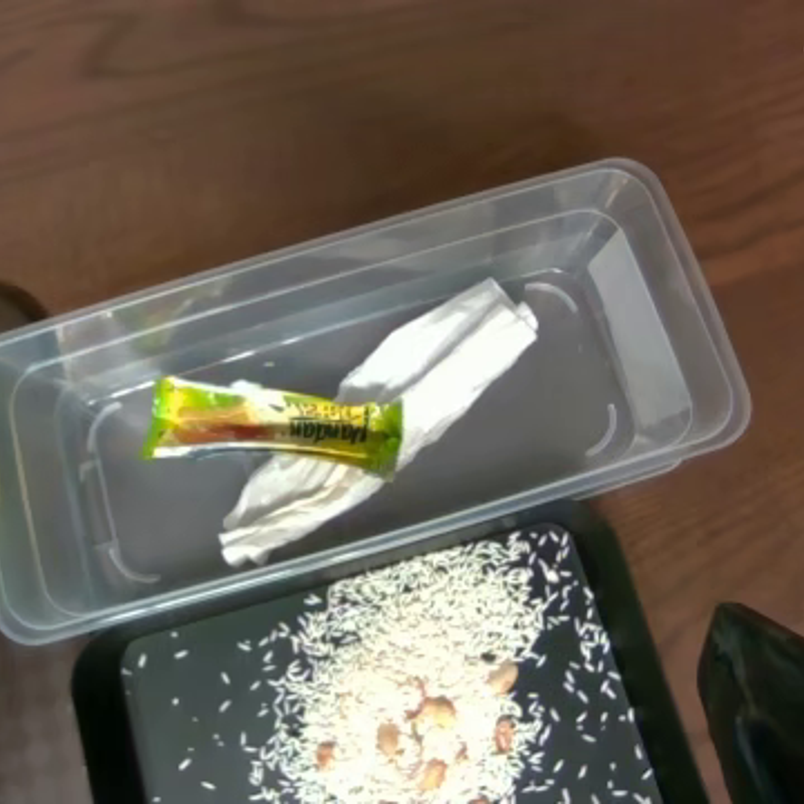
Input: How far ahead, along the approach direction, is the black tray @ (112, 740) from the gripper fingers? I need it in centimetres. Roughly is fine. Spell it out.
Output: nineteen centimetres
Input: Exercise: find the lateral displacement from the fingertips to the black tray @ (112, 740). I need it in centimetres. Roughly is fine. Spell it out.
Output: left by eleven centimetres
Input: The white napkin @ (441, 358) is to the right of the end effector, true? (Y/N)
Output: Y
Input: Estimate the vertical offset, in the end effector's frame, from the end-effector axis to the black tray @ (112, 740). I need it in centimetres. Roughly is fine. Spell it out.
Output: down by twenty-four centimetres
Input: If we only count the gripper's forward direction, how far is the white napkin @ (441, 358) from the fingertips? I need it in centimetres. Roughly is fine. Spell it out.
Output: twenty-eight centimetres
